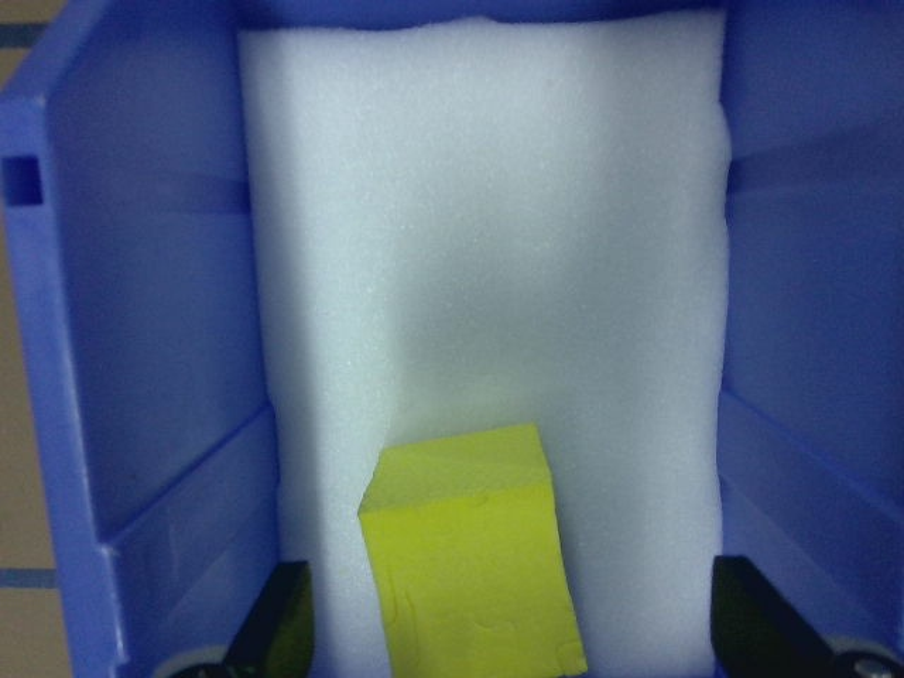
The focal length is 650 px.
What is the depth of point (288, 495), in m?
0.24
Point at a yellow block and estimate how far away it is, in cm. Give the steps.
Location: (472, 558)
Edges: (375, 581), (560, 546)
Apparent span = sqrt((560 - 375)^2 + (581 - 546)^2) = 188 px
Real span ≈ 5.4 cm
Distance from the camera = focal length * real span / apparent span = 650 * 5.4 / 188 = 18.7 cm
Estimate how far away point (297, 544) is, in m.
0.24
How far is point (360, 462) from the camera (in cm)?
24.0
